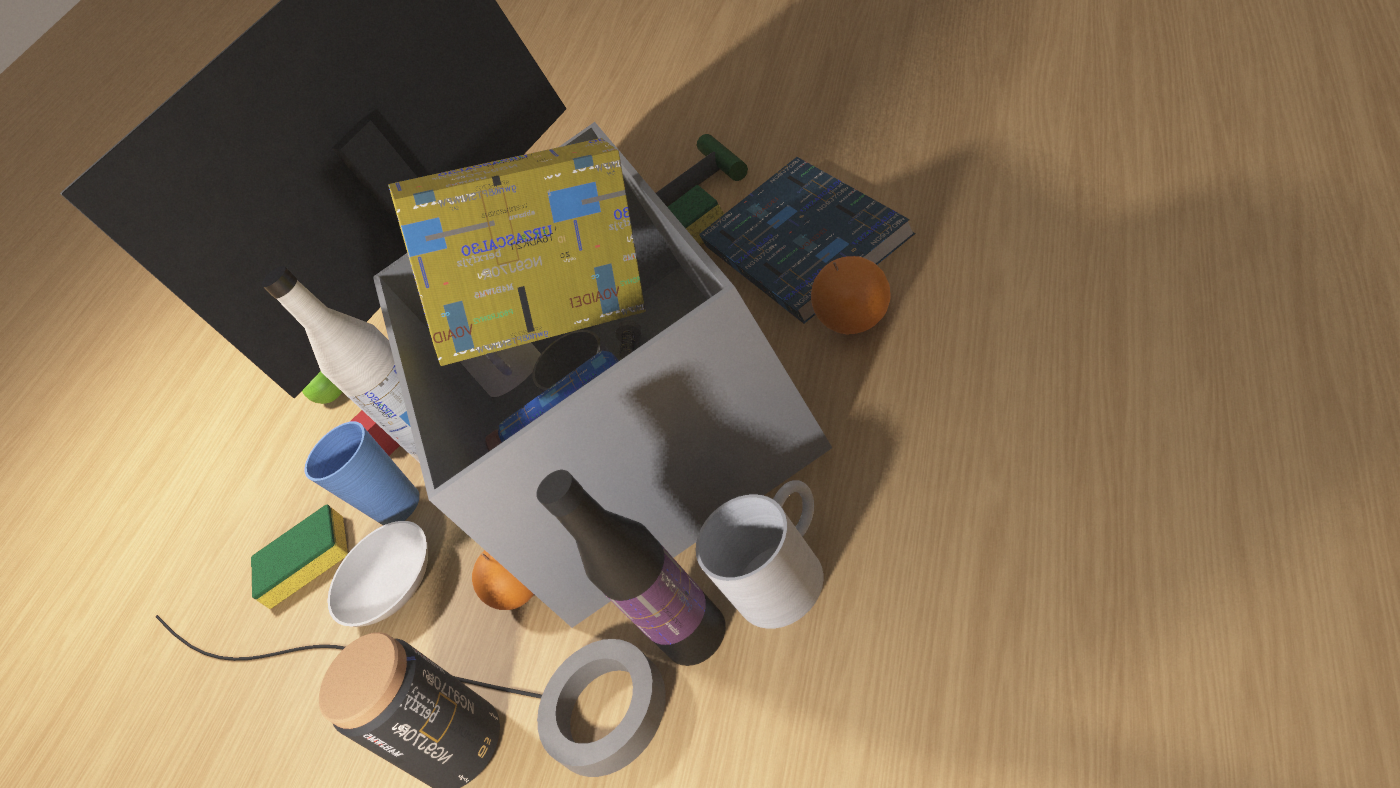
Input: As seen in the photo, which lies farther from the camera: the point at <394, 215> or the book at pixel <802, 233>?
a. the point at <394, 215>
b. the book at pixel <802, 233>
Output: a
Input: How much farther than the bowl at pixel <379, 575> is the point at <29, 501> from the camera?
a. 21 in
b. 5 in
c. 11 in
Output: a
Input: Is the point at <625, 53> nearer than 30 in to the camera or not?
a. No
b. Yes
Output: a
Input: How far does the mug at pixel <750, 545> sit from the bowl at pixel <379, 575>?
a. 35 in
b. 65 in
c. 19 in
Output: c
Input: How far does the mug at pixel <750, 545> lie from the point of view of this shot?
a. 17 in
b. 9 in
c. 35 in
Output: c
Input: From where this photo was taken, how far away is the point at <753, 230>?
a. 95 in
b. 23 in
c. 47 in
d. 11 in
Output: c
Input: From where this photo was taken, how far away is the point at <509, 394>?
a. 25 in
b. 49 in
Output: b
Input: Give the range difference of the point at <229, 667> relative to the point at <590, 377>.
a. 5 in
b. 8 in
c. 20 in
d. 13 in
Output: b
